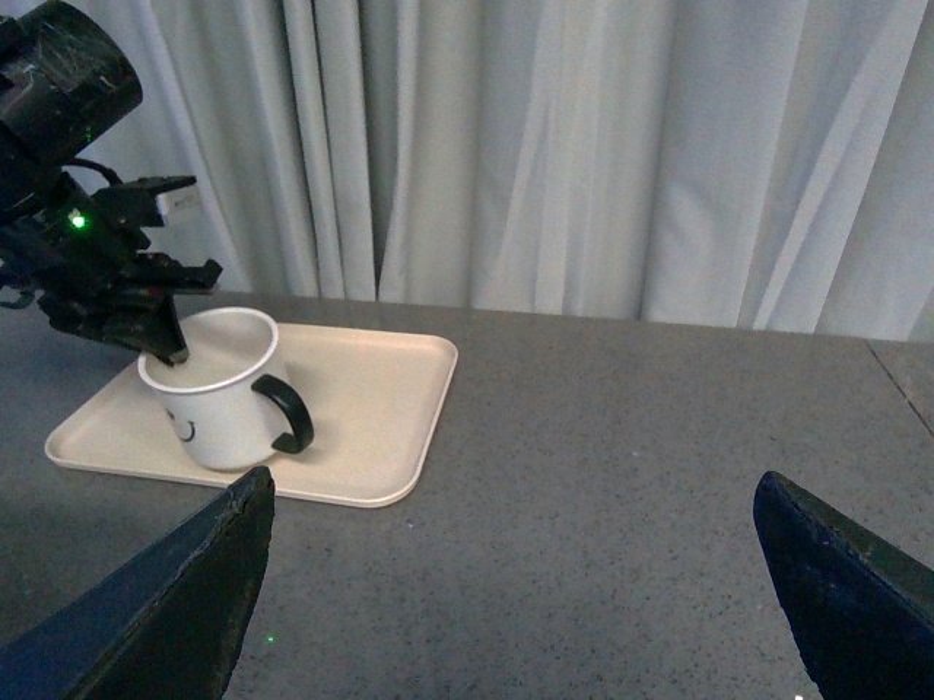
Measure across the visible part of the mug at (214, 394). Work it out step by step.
Physical span ≈ 8.8 cm
Opposite edges: (167, 412), (285, 369)
Apparent span = √((285 - 167)² + (412 - 369)²) = 126 px
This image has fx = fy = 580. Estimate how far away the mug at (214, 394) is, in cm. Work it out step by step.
Distance from the camera = focal length · physical span / apparent span = 580 · 8.8 / 126 = 40.5 cm
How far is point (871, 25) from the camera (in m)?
0.43
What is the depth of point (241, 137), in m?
0.62
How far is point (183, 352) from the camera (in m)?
0.42
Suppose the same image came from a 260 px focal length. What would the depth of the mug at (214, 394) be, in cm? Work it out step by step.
Distance from the camera = focal length · physical span / apparent span = 260 · 8.8 / 126 = 18.2 cm
